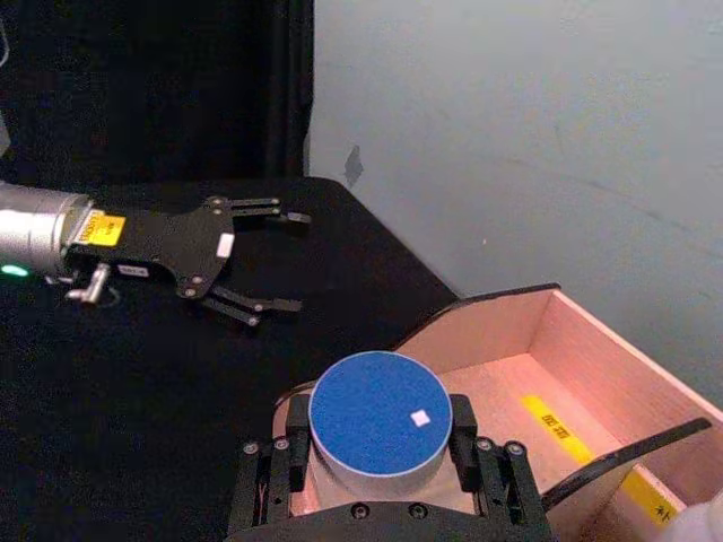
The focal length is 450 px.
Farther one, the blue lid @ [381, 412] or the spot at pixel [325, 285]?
the spot at pixel [325, 285]
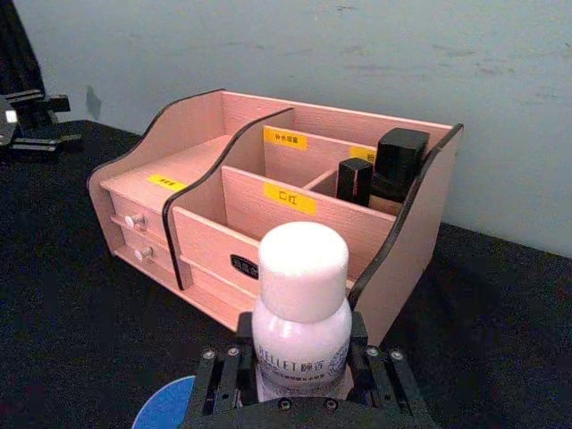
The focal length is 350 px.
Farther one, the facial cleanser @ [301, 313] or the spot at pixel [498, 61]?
the spot at pixel [498, 61]
